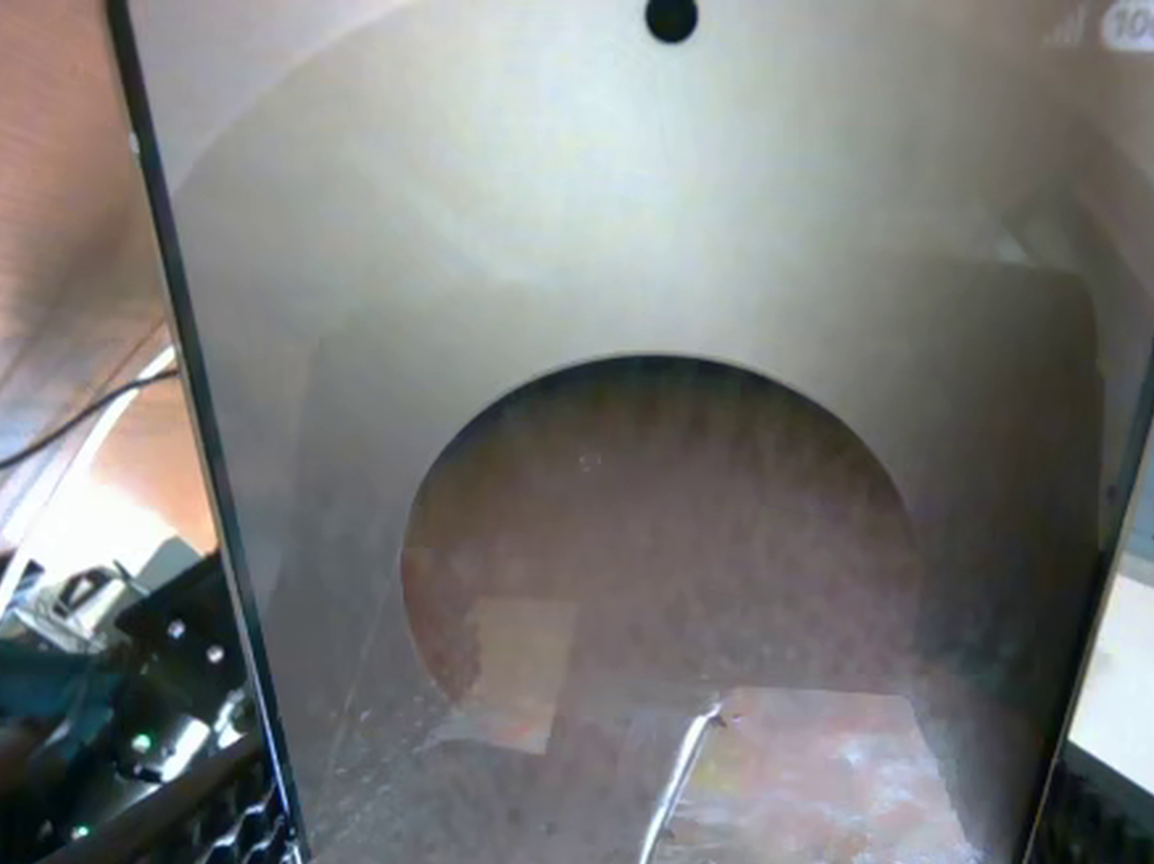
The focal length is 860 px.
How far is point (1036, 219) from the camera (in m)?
0.064
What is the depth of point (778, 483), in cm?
7.3
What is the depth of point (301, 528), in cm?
7.5
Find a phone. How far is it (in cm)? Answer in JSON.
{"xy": [683, 288], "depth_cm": 6.7}
